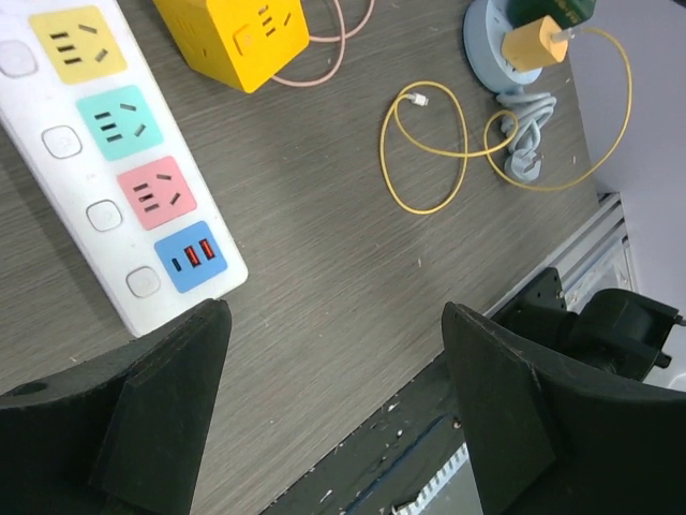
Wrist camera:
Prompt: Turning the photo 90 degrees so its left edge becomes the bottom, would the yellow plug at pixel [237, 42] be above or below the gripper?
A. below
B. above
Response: A. below

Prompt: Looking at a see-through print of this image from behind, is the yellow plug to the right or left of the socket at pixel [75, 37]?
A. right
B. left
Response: B. left

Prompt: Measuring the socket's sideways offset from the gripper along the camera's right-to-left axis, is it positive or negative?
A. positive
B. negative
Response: A. positive

